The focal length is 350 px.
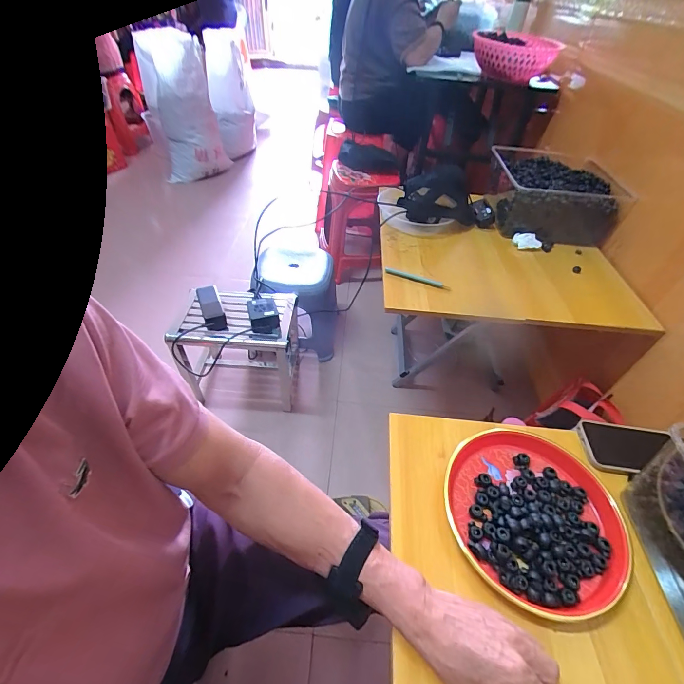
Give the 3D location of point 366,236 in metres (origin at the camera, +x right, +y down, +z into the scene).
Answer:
(0.107, -0.472, 1.566)

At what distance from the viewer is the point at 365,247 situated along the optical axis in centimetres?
164.1

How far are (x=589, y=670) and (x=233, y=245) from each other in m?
1.651

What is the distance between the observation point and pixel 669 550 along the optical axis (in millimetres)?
402

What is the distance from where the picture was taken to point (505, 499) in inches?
17.82

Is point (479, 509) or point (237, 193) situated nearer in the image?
point (479, 509)

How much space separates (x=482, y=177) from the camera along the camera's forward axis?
3.285 ft

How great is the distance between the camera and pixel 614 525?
1.413 feet

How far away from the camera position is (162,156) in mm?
1478

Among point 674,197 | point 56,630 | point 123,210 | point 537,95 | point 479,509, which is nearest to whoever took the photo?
point 56,630

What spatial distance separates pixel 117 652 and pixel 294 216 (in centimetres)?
179.9

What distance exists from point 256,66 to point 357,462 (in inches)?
80.72

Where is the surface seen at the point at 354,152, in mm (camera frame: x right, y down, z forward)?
(41, -597, 1106)

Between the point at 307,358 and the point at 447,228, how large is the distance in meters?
0.594

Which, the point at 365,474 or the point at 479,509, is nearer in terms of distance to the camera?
the point at 479,509

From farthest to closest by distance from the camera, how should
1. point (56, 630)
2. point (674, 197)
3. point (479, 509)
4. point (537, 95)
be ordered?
point (537, 95)
point (674, 197)
point (479, 509)
point (56, 630)

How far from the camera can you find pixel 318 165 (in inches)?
62.80

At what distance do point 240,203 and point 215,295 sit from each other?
915 mm

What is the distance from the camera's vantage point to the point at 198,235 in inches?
65.53

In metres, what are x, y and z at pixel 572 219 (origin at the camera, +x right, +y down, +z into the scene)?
(0.557, -0.297, 0.851)

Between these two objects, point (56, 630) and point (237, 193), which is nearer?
point (56, 630)

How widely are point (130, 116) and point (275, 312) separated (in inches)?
54.87

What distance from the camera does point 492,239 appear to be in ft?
2.863
